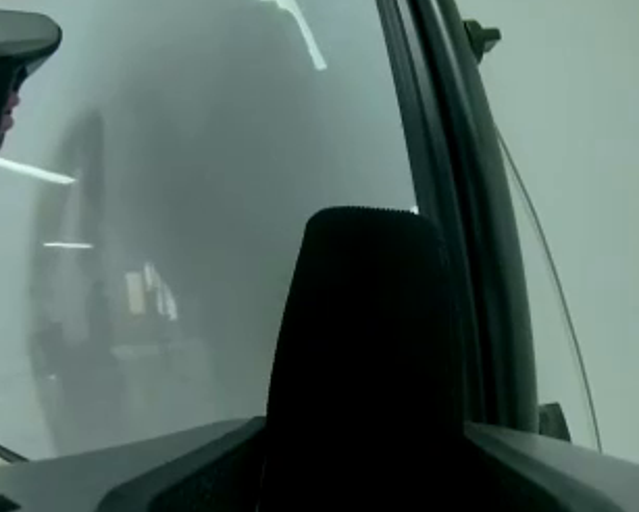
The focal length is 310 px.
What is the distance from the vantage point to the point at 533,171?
1.289 ft

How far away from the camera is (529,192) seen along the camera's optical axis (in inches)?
15.47

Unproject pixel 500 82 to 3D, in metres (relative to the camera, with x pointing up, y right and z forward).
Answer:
(0.281, 0.280, 0.414)

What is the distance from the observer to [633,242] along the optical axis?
34.3 cm

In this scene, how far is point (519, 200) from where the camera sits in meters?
0.385

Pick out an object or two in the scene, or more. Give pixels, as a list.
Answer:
- whiteboard [177, 182]
- eraser [365, 369]

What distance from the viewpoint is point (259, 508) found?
95mm

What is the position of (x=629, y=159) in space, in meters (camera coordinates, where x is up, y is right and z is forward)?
(0.159, 0.484, 0.347)

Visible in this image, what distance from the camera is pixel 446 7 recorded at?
5.01 inches

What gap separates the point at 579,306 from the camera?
14.22 inches

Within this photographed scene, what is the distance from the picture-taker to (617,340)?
1.119ft

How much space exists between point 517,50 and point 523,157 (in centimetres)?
19.9

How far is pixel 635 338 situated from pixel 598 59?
1.563 feet

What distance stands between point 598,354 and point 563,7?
0.615 metres

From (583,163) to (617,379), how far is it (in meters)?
0.343
